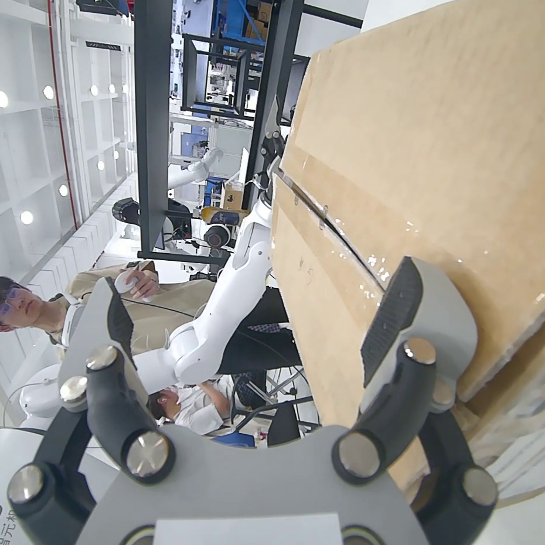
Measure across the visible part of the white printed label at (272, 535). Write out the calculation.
True size ≈ 3.1 cm
Opposite edges: (155, 535), (341, 535)
Size in the image = 341 − 155 = 186 px
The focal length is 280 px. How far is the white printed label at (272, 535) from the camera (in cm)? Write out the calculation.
Depth = focal length × true size ÷ size in the image = 280 × 3.1 ÷ 186 = 4.7 cm
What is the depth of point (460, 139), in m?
0.096
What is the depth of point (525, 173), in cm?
7.5
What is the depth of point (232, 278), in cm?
51.2
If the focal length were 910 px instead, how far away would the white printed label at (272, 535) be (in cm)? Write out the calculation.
Depth = focal length × true size ÷ size in the image = 910 × 3.1 ÷ 186 = 15.2 cm
